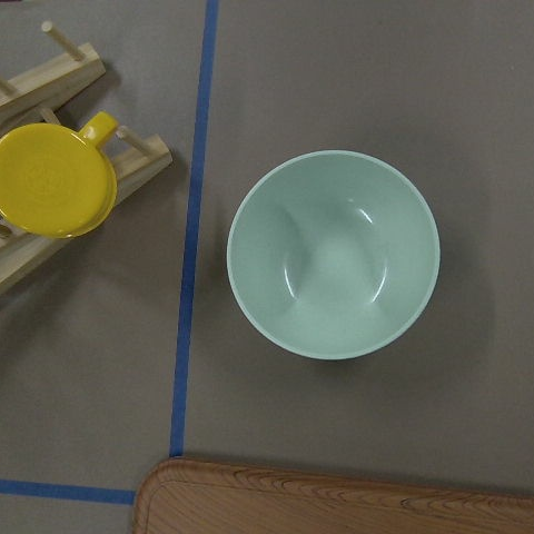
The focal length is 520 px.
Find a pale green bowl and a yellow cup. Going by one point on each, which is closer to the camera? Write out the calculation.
Pale green bowl: pixel (335, 247), depth ≈ 37.4 cm
Yellow cup: pixel (50, 178), depth ≈ 30.6 cm
Compare the depths: 30.6 < 37.4
Closer to the camera: yellow cup
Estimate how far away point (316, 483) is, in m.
0.350
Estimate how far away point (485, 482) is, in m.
0.348
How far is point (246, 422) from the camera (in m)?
0.371
